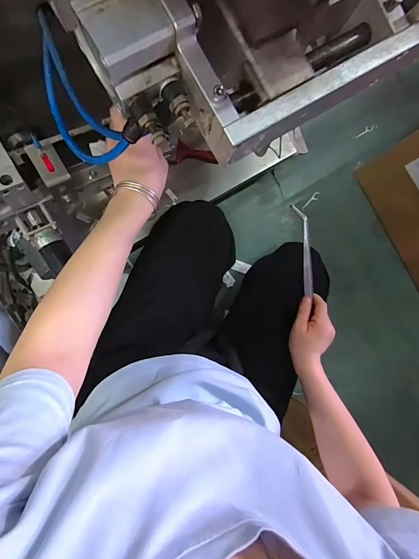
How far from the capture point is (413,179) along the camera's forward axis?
2.376 feet

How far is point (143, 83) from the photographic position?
0.226 metres

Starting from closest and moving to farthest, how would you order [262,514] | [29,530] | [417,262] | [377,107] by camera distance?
1. [29,530]
2. [262,514]
3. [377,107]
4. [417,262]

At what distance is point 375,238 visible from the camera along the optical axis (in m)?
0.941

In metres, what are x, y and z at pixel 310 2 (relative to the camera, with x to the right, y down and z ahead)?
(0.075, -0.205, 0.222)

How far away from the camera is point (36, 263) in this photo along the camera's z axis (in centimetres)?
48.0

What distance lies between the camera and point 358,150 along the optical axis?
2.968ft

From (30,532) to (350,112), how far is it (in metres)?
1.122

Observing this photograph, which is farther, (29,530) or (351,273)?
(351,273)

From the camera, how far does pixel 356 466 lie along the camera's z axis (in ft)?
1.341

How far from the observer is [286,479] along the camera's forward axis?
25.0cm

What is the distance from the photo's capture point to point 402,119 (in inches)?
34.92

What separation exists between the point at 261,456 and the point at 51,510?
0.172 meters

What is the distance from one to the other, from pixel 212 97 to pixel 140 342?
1.311 ft

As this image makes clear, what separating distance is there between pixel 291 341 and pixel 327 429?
0.465 feet

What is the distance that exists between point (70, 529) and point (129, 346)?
0.359 meters

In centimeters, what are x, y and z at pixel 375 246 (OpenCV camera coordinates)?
(52.1, -10.3, 94.1)

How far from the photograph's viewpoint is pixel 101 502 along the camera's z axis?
0.170 metres

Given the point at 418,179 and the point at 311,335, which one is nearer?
the point at 311,335

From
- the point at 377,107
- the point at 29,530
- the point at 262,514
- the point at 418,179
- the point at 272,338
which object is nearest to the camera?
the point at 29,530

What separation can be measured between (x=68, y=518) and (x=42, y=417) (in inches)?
3.52

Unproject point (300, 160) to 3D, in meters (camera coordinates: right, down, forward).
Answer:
(0.266, -0.346, 0.871)

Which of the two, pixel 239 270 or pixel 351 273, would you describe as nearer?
pixel 239 270
